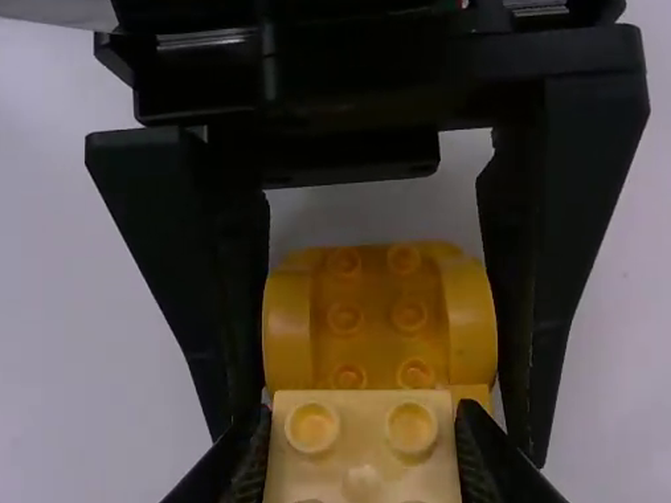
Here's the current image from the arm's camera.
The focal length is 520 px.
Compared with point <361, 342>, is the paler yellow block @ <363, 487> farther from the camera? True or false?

False.

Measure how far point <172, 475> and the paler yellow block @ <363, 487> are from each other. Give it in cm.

Approximately 7.3 centimeters.

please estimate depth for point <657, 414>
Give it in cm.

Estimated at 13.5 centimeters.

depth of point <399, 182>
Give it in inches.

I'd say 7.2 inches.

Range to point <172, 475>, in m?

The camera is 0.138 meters from point <172, 475>.

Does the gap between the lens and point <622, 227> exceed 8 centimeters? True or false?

True.

